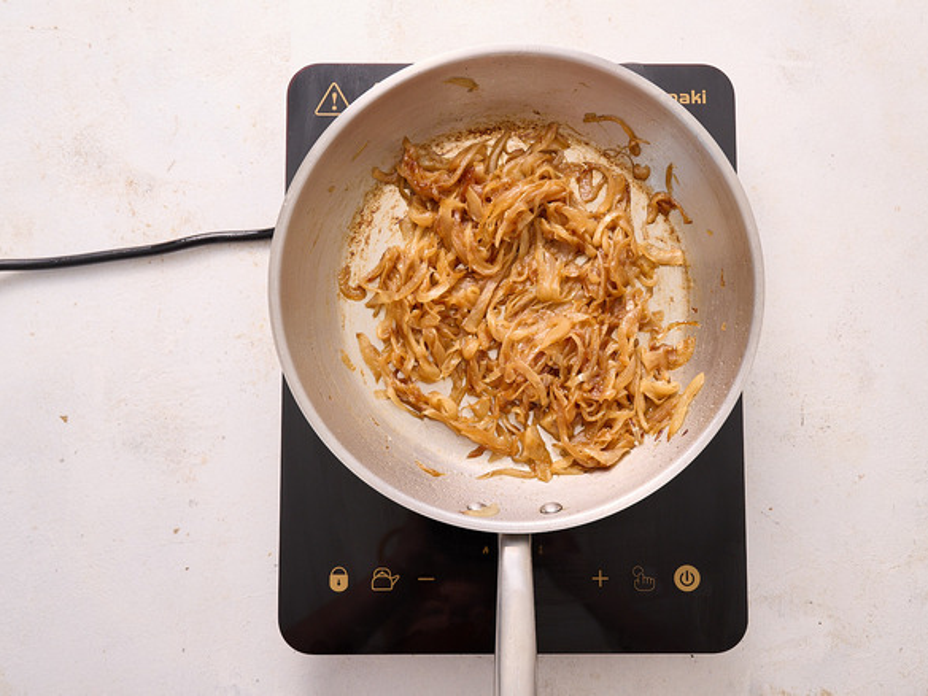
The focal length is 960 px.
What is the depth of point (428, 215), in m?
0.572
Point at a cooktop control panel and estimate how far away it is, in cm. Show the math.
Location: (455, 569)
Edges: (288, 92), (598, 650)
Span in the image = sqrt((598 - 288)**2 + (650 - 92)**2) = 638 px
Real span ~ 38.0 cm
Distance = focal length * real span / span in the image = 960 * 38.0 / 638 = 57.2 cm
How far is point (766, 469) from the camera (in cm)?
61.3
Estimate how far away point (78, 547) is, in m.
0.612
